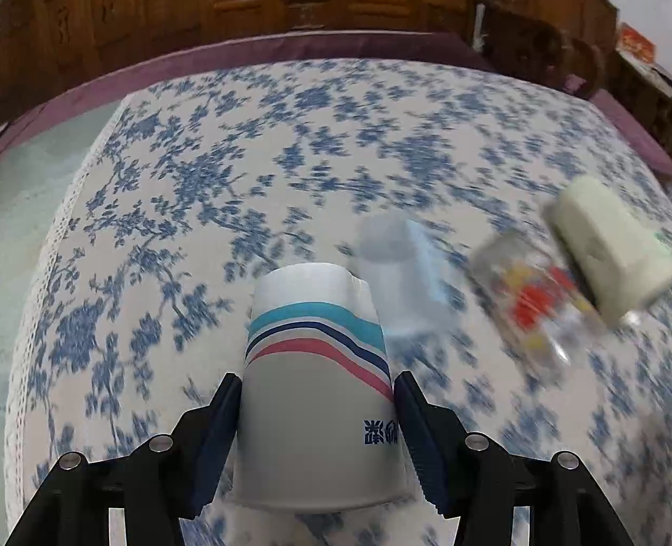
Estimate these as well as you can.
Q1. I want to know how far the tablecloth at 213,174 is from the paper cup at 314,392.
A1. 28.4 centimetres

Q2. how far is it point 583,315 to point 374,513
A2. 18.5 centimetres

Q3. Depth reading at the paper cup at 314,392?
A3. 9.5 centimetres

